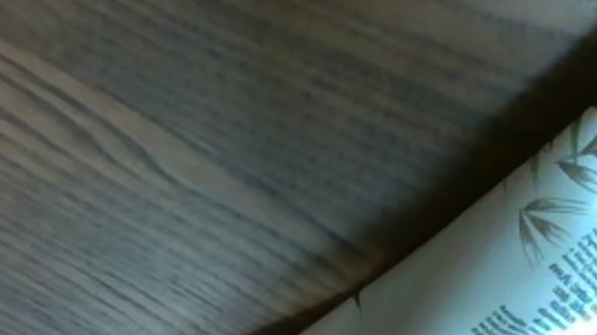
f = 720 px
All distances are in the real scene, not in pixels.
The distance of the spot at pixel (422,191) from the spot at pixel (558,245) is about 5.6cm.
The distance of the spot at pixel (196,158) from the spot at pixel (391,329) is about 7.8cm.
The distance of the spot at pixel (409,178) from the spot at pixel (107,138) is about 8.8cm.
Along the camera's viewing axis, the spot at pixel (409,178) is 20.7cm out.
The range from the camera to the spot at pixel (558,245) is 15.8cm.
